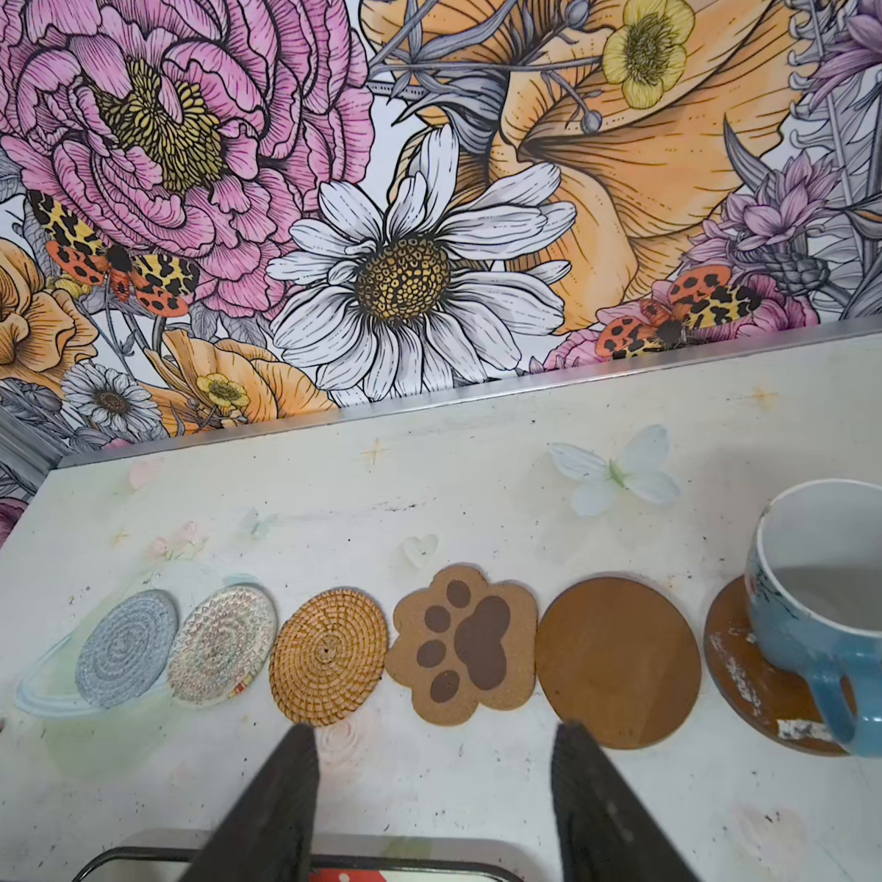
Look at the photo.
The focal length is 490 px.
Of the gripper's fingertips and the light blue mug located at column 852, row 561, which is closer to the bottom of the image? The gripper's fingertips
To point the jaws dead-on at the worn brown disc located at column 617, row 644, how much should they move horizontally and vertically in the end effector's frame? 13.3 cm right, 17.4 cm down
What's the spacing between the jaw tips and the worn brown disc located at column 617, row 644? Approximately 29.4 cm
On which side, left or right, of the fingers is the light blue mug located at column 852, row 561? Right
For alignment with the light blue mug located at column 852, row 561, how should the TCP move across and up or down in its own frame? 24.9 cm right, 8.9 cm down
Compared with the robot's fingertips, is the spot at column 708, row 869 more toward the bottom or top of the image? Bottom
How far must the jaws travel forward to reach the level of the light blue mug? Approximately 17.1 cm
